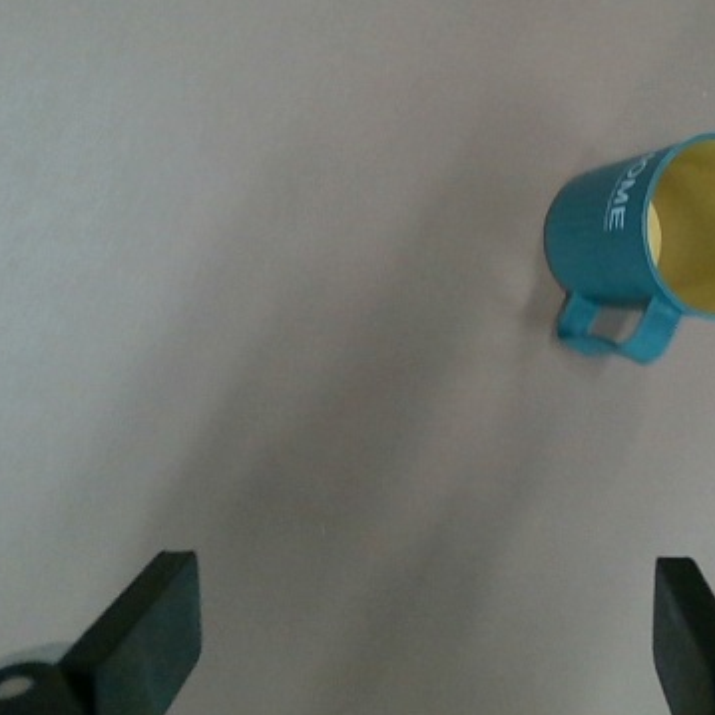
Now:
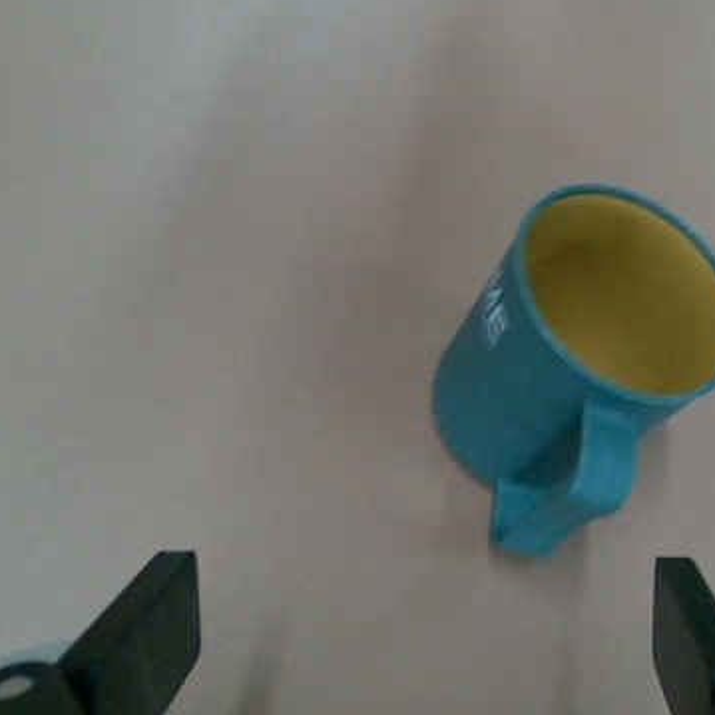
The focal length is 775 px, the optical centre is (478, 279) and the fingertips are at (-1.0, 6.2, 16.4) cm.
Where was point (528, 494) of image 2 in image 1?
[593, 310]
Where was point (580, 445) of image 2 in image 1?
[640, 321]
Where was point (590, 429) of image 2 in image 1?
[650, 315]
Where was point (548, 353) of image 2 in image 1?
[642, 259]
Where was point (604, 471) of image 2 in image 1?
[651, 341]
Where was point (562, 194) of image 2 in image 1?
[701, 138]
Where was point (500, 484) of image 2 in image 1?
[574, 295]
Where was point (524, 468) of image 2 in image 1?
[594, 296]
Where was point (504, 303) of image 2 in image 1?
[627, 209]
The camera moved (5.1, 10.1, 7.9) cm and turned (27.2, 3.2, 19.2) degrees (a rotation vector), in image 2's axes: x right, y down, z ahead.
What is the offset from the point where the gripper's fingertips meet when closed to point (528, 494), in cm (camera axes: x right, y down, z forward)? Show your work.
In image 1: (593, 310)
Lens distortion: small
Corrected for the turn = (593, 310) rotated by (-27.2, -3.2, -19.2) degrees = (633, 667)
Parallax in y = 667 − 494 = 173 px
Pixels from centre = 667 − 279 = 388 px
Depth = (focal length × move down − pixels from centre × move ahead) ÷ parallax = (775 × 10.1 − 388 × 7.9) ÷ 173 = (7827.5 − 3065.2) ÷ 173 = 4762.3 ÷ 173 = 27.5 cm
Right of the camera = (x − centre x) × depth ÷ focal length = (528 − 478) × 27.5 ÷ 775 = 1.8 cm
Down from the camera = (y − centre y) × depth ÷ focal length = (494 − 279) × 27.5 ÷ 775 = 7.6 cm
Offset = (right, down, depth) − fingertips = (1.8, 7.6, 27.5) − (-1.0, 6.2, 16.4) = (2.8, 1.4, 11.1) cm
Between the fingers? no
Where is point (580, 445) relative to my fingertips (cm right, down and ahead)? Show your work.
In image 1: (640, 321)
Lens distortion: small
Corrected for the turn = (640, 321) rotated by (-27.2, -3.2, -19.2) degrees = (686, 660)
Parallax in y = 660 − 445 = 215 px
Pixels from centre = 660 − 279 = 381 px
Depth = (focal length × move down − pixels from centre × move ahead) ÷ parallax = (775 × 10.1 − 381 × 7.9) ÷ 215 = (7827.5 − 3009.9) ÷ 215 = 4817.6 ÷ 215 = 22.4 cm
Right of the camera = (x − centre x) × depth ÷ focal length = (580 − 478) × 22.4 ÷ 775 = 2.9 cm
Down from the camera = (y − centre y) × depth ÷ focal length = (445 − 279) × 22.4 ÷ 775 = 4.8 cm
Offset = (right, down, depth) − fingertips = (2.9, 4.8, 22.4) − (-1.0, 6.2, 16.4) = (3.9, -1.4, 6.0) cm
Between the fingers? no
